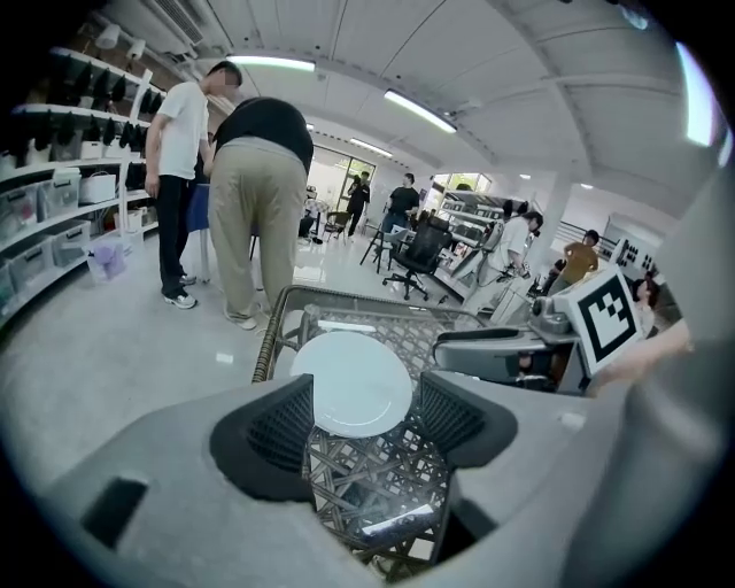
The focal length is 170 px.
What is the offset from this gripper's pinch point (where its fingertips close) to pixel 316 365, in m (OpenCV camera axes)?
(-0.072, 0.047, 0.099)

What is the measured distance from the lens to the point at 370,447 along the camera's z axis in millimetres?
157

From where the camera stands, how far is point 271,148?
0.486 meters

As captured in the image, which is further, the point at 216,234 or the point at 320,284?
the point at 320,284

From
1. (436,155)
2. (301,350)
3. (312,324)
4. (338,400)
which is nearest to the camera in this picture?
(338,400)

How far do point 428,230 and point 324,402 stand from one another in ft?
8.149

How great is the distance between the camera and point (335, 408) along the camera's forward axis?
0.558 ft

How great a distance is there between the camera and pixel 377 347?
26.4 centimetres

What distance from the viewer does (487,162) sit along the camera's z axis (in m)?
2.671

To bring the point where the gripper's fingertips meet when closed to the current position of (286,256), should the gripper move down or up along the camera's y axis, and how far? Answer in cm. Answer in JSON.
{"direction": "up", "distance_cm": 21.7}

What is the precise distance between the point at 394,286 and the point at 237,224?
2.001 meters

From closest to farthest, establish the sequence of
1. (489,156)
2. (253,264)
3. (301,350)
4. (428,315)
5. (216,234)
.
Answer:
1. (301,350)
2. (428,315)
3. (216,234)
4. (253,264)
5. (489,156)

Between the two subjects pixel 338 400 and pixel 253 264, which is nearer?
pixel 338 400

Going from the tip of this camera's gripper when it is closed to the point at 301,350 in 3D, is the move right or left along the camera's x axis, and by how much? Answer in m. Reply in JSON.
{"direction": "left", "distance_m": 0.096}

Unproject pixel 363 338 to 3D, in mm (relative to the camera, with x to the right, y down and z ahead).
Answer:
(-4, 80, 271)

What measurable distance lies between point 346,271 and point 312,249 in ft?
2.657

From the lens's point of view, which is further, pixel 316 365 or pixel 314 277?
pixel 314 277

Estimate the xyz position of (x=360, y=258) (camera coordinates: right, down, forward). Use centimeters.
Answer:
(-10.8, -51.8, 299.5)

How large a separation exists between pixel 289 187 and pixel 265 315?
913 mm

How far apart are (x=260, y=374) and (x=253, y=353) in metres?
0.930

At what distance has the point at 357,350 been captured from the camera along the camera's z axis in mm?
250

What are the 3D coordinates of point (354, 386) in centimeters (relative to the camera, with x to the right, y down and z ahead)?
(-1.5, 12.4, 20.2)

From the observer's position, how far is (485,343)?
13.5 centimetres

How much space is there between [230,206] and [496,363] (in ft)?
2.869

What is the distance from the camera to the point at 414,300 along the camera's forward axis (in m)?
2.151

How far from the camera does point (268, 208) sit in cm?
63.8

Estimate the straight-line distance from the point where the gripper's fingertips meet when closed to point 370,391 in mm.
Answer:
120
